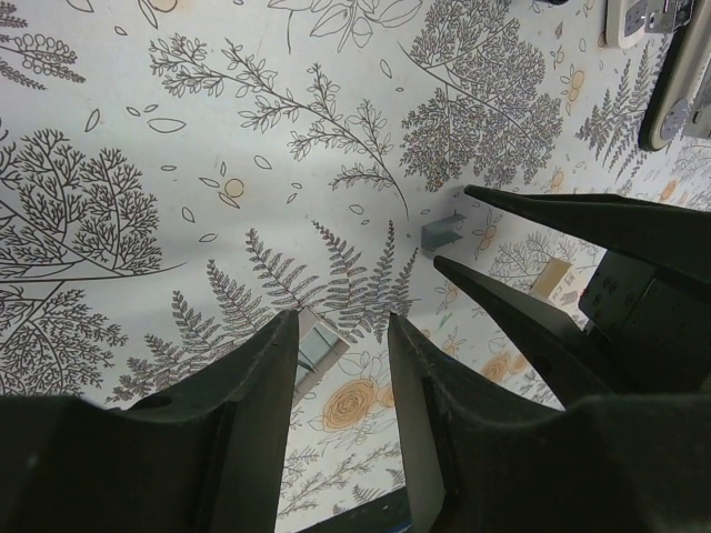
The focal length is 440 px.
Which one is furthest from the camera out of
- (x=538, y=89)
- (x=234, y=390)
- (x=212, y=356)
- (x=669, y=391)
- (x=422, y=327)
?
(x=422, y=327)

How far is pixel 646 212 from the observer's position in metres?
0.16

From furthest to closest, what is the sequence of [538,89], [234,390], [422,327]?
[422,327] > [538,89] > [234,390]

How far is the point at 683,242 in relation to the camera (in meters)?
0.14

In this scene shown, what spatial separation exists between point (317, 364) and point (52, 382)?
11.3 centimetres

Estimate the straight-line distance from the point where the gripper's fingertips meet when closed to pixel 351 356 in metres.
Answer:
0.10

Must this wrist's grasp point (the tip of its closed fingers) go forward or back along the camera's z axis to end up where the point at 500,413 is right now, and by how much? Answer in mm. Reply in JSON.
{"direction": "back", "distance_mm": 83}

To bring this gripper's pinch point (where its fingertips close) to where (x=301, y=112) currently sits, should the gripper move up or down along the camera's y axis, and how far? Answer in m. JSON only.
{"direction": "up", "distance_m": 0.077}

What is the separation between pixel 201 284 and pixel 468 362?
221 mm

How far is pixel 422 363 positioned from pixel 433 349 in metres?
0.01

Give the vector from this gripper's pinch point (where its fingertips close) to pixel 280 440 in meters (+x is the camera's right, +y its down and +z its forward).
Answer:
(-0.016, 0.026, -0.037)

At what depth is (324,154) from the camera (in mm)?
176

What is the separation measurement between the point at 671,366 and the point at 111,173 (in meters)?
0.20

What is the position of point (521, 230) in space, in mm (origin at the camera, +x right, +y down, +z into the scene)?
(113, -26, 281)

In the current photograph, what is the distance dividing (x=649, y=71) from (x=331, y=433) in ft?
1.00

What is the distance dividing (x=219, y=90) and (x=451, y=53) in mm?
103

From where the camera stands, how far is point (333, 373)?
0.24 m

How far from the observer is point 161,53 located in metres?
0.13

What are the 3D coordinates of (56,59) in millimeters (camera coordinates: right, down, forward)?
(-79, -57, 117)

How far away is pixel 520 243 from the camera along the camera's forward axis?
287mm

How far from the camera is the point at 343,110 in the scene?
0.17 metres

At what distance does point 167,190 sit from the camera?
0.487ft

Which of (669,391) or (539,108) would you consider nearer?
(669,391)

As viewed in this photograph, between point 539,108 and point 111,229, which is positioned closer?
point 111,229

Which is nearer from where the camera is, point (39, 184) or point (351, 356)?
point (39, 184)

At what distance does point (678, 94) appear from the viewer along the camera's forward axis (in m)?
0.29

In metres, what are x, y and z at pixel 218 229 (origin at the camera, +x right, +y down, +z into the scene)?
(-0.049, -0.016, 0.166)
